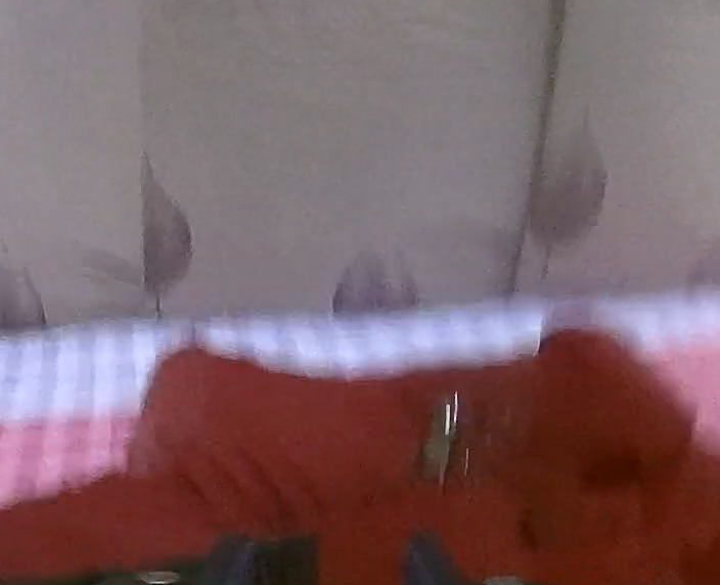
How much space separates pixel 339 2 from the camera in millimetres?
406

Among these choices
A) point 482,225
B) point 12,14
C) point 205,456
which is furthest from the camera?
point 482,225

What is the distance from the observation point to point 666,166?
1.613ft

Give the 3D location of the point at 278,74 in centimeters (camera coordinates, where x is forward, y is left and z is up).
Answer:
(42.2, 4.5, 12.5)

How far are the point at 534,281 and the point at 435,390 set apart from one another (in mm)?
218

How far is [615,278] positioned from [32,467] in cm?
40.1

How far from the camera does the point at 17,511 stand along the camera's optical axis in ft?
0.906

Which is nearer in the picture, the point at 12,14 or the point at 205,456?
the point at 205,456

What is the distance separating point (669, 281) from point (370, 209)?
233mm

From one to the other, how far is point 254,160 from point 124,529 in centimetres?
24.6

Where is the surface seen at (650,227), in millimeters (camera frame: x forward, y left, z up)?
(512, -205, 49)

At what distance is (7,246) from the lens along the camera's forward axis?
18.89 inches

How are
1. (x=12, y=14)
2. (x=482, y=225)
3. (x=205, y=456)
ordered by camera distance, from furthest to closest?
(x=482, y=225) → (x=12, y=14) → (x=205, y=456)

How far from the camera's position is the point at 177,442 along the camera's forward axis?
30.3 cm

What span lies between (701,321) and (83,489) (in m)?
0.433

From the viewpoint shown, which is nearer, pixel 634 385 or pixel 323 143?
pixel 634 385

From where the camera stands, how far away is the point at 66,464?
1.231 feet

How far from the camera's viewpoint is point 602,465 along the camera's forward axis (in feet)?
0.946

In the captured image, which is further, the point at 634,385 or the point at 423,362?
the point at 423,362

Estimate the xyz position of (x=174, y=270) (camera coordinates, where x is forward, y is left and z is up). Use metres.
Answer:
(0.483, 0.119, 0.015)

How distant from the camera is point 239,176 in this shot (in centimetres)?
45.2

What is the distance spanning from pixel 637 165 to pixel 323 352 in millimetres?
245

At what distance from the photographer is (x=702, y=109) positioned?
47.9 centimetres
